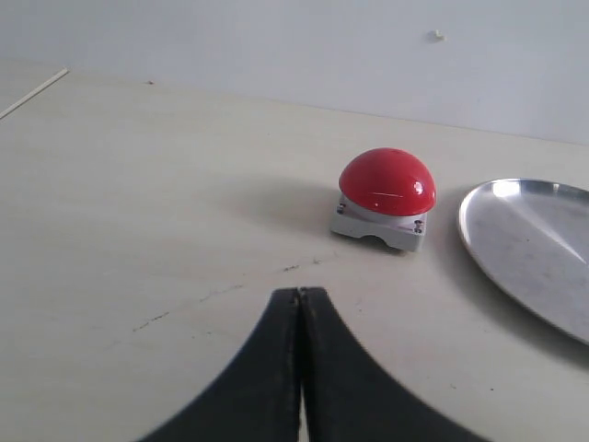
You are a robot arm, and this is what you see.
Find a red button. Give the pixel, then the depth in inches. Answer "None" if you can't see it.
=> x=386, y=180, 16 in
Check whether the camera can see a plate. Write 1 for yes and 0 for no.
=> 1
